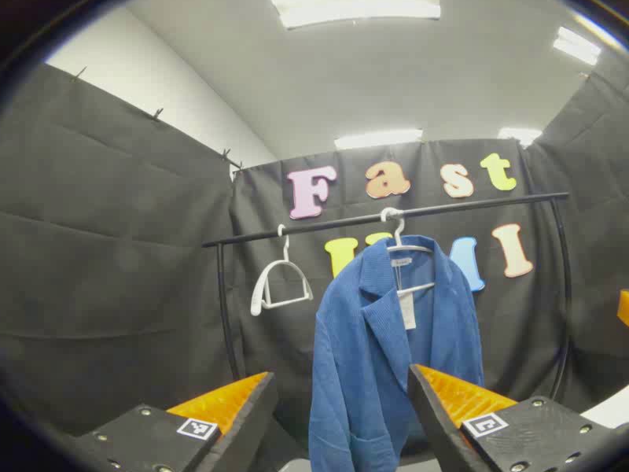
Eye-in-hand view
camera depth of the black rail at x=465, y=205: 491 mm
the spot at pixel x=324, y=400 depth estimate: 342 mm
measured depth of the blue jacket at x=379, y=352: 388 mm
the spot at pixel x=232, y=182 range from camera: 1647 mm
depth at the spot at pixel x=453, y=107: 2015 mm
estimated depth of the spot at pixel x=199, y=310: 1045 mm
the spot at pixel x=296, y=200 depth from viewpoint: 1457 mm
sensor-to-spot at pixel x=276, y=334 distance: 1109 mm
